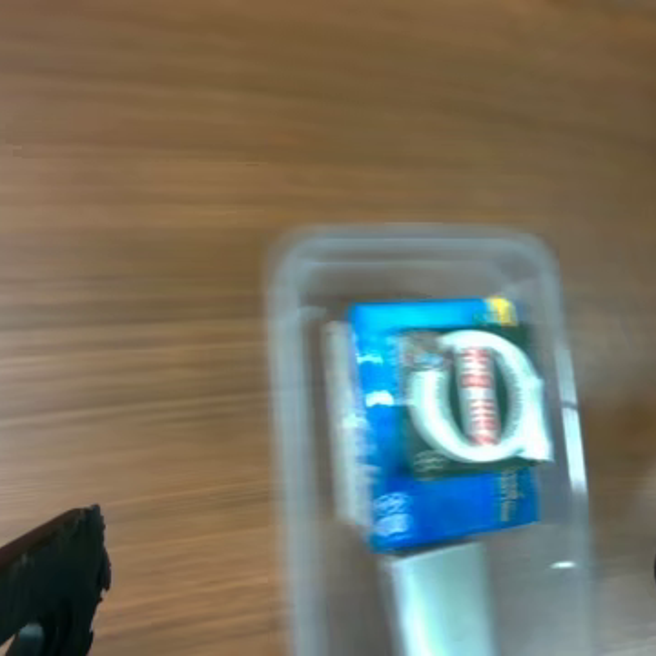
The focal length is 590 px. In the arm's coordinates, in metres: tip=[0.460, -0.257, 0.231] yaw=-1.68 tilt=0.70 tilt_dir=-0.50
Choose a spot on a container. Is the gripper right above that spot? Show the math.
Container: at (374, 604)
Spot straight below the gripper: (249, 465)
Gap right in the image ≈ 0.073 m
Gap up in the image ≈ -0.077 m
Image right, in the arm's axes = (cos(yaw), sin(yaw)) = (cos(-1.68), sin(-1.68)) = (-0.109, -0.994)
Image up, in the arm's axes = (-sin(yaw), cos(yaw)) = (0.994, -0.109)
Move = gap right × image right + gap up × image up = 0.073 × (-0.109, -0.994) + (-0.077) × (0.994, -0.109) = (-0.084, -0.064) m
New position = tip + move = (0.460, -0.257) + (-0.084, -0.064) = (0.376, -0.321) m
Distance to move = √((-0.084)² + (-0.064)²) = 0.106 m
Lined up (within 0.02 m)? 0.106 ≥ 0.02, so no
